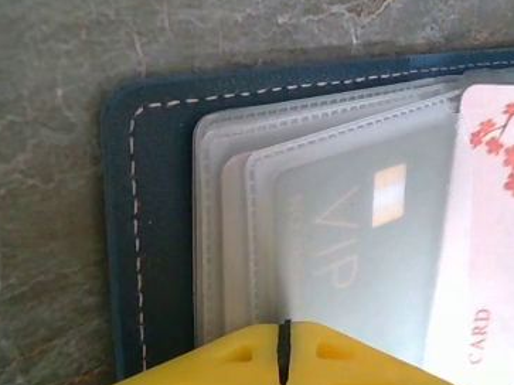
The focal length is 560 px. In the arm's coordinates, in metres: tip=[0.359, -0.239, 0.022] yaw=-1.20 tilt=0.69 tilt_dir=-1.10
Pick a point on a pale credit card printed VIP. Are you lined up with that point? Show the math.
Pale credit card printed VIP: at (353, 230)
Going straight down, the gripper lands at: (243, 318)
Gap right in the image ≈ 0.018 m
Gap up in the image ≈ 0.017 m
Image right, in the arm's axes = (cos(yaw), sin(yaw)) = (cos(-1.20), sin(-1.20)) = (0.362, -0.932)
Image up, in the arm's axes = (-sin(yaw), cos(yaw)) = (0.932, 0.362)
Move = gap right * image right + gap up * image up = 0.018 * (0.362, -0.932) + 0.017 * (0.932, 0.362) = (0.022, -0.011) m
Goal = tip + move = (0.359, -0.239) + (0.022, -0.011) = (0.381, -0.250) m
Distance to move = sqrt(0.022^2 + (-0.011)^2) = 0.025 m
Lined up (within 0.02 m)? 0.025 >= 0.02, so no
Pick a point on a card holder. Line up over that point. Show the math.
Card holder: at (155, 215)
Going straight down, the gripper lands at: (243, 318)
Gap right in the image ≈ -0.016 m
Gap up in the image ≈ 0.029 m
Image right, in the arm's axes = (cos(yaw), sin(yaw)) = (cos(-1.20), sin(-1.20)) = (0.362, -0.932)
Image up, in the arm's axes = (-sin(yaw), cos(yaw)) = (0.932, 0.362)
Move = gap right * image right + gap up * image up = -0.016 * (0.362, -0.932) + 0.029 * (0.932, 0.362) = (0.021, 0.025) m
Goal = tip + move = (0.359, -0.239) + (0.021, 0.025) = (0.380, -0.214) m
Distance to move = sqrt(0.021^2 + 0.025^2) = 0.033 m
Lined up before moving (within 0.02 m)? 0.033 >= 0.02, so no
